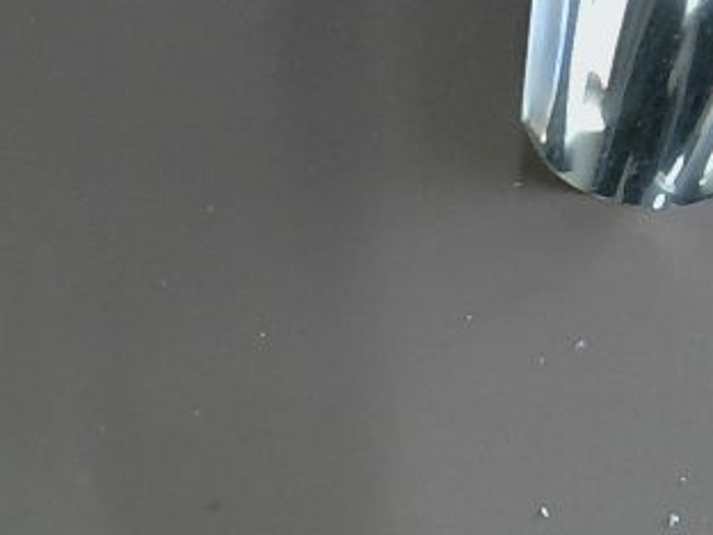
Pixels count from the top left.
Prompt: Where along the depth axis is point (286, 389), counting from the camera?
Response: approx. 33.9 centimetres

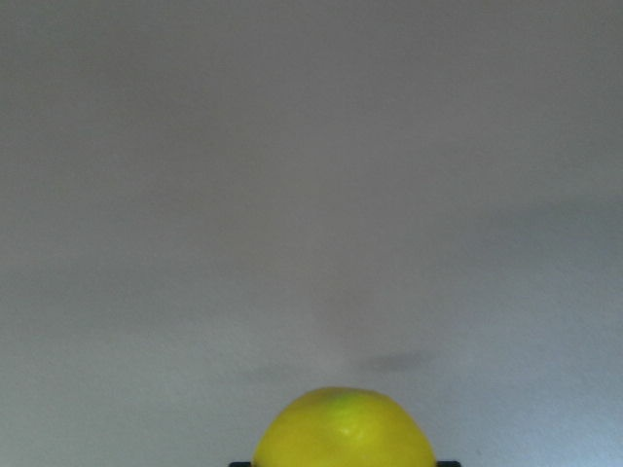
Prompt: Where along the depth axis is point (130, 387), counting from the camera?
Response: approx. 21.3 centimetres

